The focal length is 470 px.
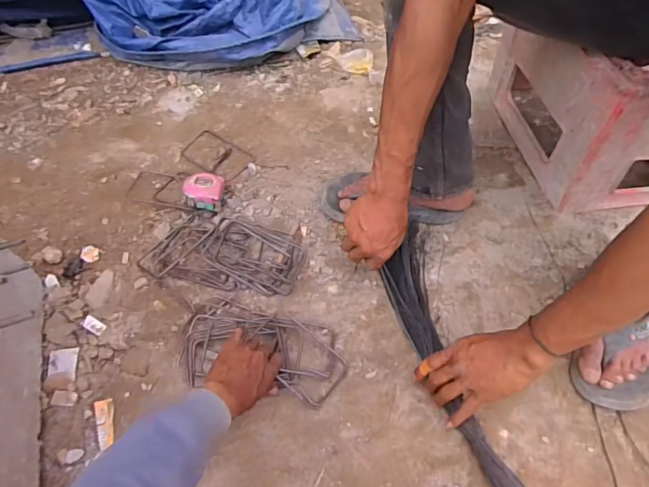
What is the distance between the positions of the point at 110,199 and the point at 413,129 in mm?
683

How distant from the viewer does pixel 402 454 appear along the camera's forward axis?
2.180 feet

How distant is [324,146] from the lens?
3.602 feet

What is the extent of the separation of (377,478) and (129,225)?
0.67m

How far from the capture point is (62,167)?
103.9 centimetres

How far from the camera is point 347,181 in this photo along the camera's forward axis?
3.106ft

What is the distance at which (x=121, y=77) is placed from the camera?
1235 millimetres

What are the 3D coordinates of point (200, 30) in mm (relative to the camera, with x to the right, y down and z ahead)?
(-338, -581, 1284)

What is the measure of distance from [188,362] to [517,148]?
2.740 ft

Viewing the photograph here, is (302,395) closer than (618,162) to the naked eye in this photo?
Yes

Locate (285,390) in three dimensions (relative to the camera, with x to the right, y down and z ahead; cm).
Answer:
(-6.0, 22.6, 71.4)

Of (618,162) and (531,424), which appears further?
(618,162)

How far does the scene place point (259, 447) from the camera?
26.38 inches

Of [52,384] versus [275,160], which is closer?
[52,384]

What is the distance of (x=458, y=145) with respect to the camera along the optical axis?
0.81 meters

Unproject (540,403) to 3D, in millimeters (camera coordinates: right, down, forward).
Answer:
(332, 246, 713)

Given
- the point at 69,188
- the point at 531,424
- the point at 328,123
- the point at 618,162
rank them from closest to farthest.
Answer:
the point at 531,424
the point at 618,162
the point at 69,188
the point at 328,123

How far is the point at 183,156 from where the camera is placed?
1.06 meters

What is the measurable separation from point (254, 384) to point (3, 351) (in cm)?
36.4

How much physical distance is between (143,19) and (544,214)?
1.10 metres

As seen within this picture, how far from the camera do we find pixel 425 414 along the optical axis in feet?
2.29

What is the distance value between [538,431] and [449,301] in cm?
24.3

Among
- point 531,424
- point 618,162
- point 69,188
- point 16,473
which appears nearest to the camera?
point 16,473
